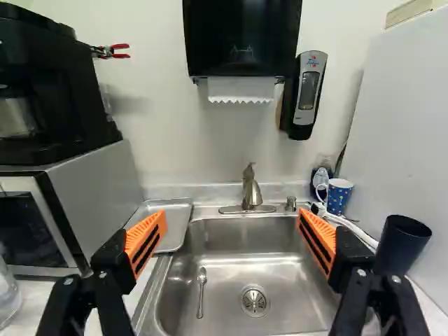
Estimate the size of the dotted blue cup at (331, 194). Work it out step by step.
Real size: about 12.9 cm
Opposite edges: (326, 207), (338, 178)
Apparent size = sqrt((338 - 326)^2 + (207 - 178)^2) = 31 px
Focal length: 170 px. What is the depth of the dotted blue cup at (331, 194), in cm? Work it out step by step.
Depth = focal length * real size / apparent size = 170 * 12.9 / 31 = 70.7 cm
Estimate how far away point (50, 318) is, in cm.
7.9
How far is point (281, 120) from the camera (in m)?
0.703
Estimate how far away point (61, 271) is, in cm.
42.3
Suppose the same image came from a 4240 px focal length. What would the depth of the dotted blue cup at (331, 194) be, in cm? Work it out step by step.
Depth = focal length * real size / apparent size = 4240 * 12.9 / 31 = 1764.4 cm
